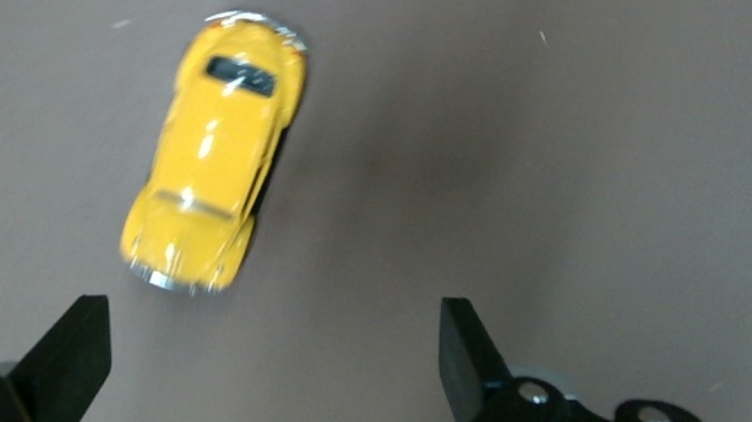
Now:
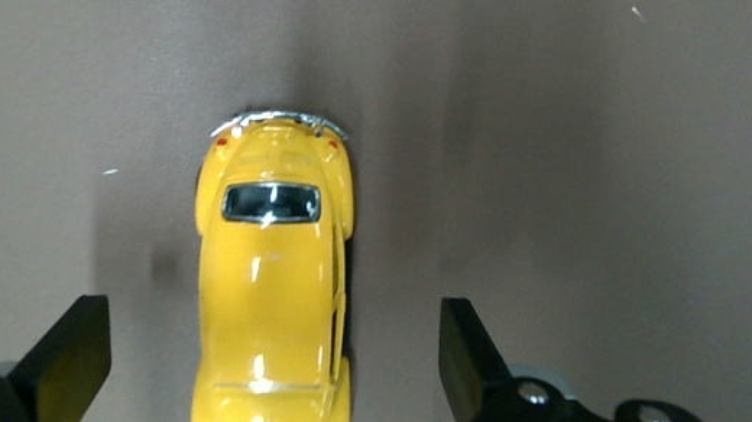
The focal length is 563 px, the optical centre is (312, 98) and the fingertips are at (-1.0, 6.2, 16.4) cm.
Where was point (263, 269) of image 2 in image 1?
[216, 119]
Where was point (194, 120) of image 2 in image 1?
[195, 6]
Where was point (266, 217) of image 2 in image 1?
[231, 84]
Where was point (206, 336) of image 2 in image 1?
[158, 158]
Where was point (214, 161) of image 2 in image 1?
[203, 38]
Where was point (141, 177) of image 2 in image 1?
[141, 36]
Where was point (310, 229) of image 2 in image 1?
[259, 103]
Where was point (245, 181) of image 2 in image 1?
[224, 55]
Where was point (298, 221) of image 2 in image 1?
[253, 94]
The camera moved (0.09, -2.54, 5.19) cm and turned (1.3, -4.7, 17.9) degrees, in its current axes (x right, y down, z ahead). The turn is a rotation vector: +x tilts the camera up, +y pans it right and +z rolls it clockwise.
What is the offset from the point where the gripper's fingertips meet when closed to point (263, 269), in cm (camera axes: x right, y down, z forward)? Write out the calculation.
Same point in image 1: (216, 119)
Lens distortion: small
Corrected for the turn = (216, 119) rotated by (-1.3, 4.7, -17.9) degrees = (275, 152)
Parallax in y = 152 - 269 = -117 px
Pixels from centre = 152 - 98 = 54 px
Depth = (focal length * move down - pixels from centre * move ahead) / parallax = (563 * (-2.54) - 54 * 5.19) / (-117) = (-1430.02 - 280.26) / (-117) = -1710.28 / (-117) = 14.6 cm
Right of the camera = (x - centre x) * depth / focal length = (263 - 312) * 14.6 / 563 = -1.3 cm
Down from the camera = (y - centre y) * depth / focal length = (269 - 98) * 14.6 / 563 = 4.4 cm
Offset = (right, down, depth) - fingertips = (-1.3, 4.4, 14.6) - (-1.0, 6.2, 16.4) = (-0.3, -1.8, -1.8) cm
Between the fingers? no
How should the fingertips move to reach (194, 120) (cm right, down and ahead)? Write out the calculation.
Same point in image 1: (195, 6)
Lens distortion: small
Corrected for the turn = (195, 6) rotated by (-1.3, 4.7, -17.9) degrees = (222, 53)
Parallax in y = 53 - 120 = -67 px
Pixels from centre = 53 - 98 = -45 px
Depth = (focal length * move down - pixels from centre * move ahead) / parallax = (563 * (-2.54) - (-45) * 5.19) / (-67) = (-1430.02 - (-233.55)) / (-67) = -1196.47 / (-67) = 17.9 cm
Right of the camera = (x - centre x) * depth / focal length = (194 - 312) * 17.9 / 563 = -3.8 cm
Down from the camera = (y - centre y) * depth / focal length = (120 - 98) * 17.9 / 563 = 0.7 cm
Offset = (right, down, depth) - fingertips = (-3.8, 0.7, 17.9) - (-1.0, 6.2, 16.4) = (-2.8, -5.5, 1.5) cm
Between the fingers? no
